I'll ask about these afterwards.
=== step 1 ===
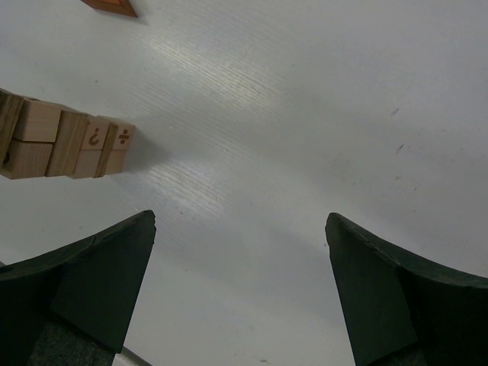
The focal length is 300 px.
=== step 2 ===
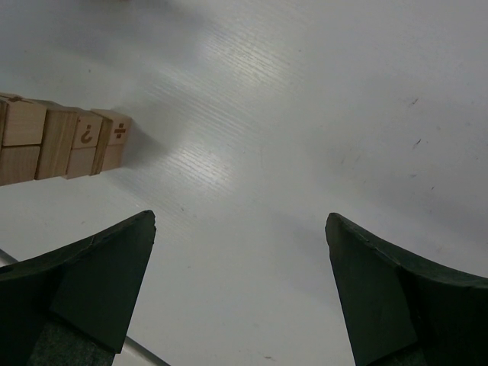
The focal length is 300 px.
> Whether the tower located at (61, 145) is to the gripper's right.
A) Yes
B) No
B
